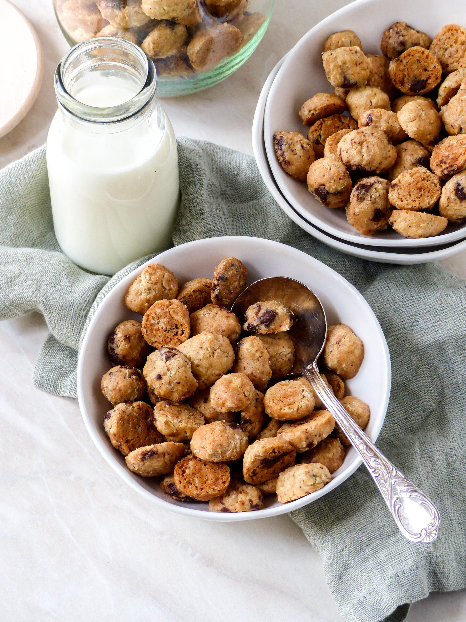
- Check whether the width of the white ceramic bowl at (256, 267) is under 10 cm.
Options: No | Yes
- No
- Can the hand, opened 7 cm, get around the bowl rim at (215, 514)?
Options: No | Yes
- No
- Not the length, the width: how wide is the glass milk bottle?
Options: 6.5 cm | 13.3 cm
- 6.5 cm
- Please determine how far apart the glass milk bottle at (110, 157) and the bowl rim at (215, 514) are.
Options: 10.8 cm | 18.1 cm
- 18.1 cm
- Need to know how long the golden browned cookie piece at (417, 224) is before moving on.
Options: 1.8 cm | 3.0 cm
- 3.0 cm
